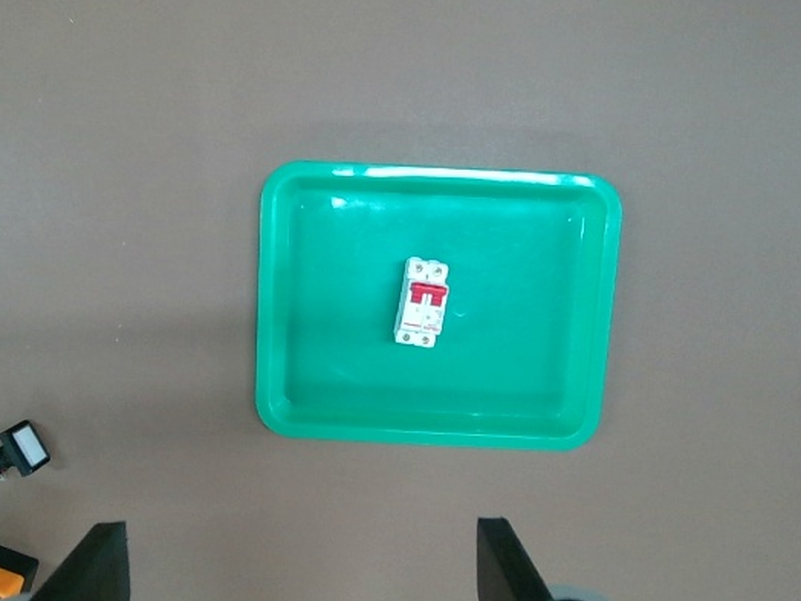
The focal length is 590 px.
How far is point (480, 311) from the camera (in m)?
0.583
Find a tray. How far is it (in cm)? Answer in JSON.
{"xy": [523, 372], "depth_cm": 59.0}
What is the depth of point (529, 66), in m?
0.550
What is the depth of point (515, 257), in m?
0.575
